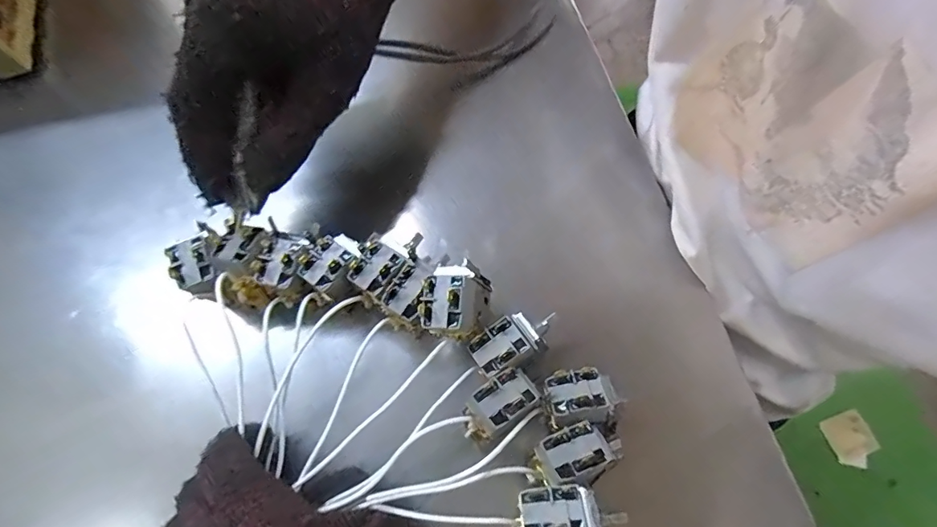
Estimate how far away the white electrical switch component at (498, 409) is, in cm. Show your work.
Endpoints: (465, 436), (533, 382)
True size ≈ 4.6 cm
Apparent size = √((533 - 465)² + (436 - 382)²) = 87 px
Focal length ≈ 470 px
Depth = focal length · true size / apparent size = 470 · 4.6 / 87 = 24.9 cm
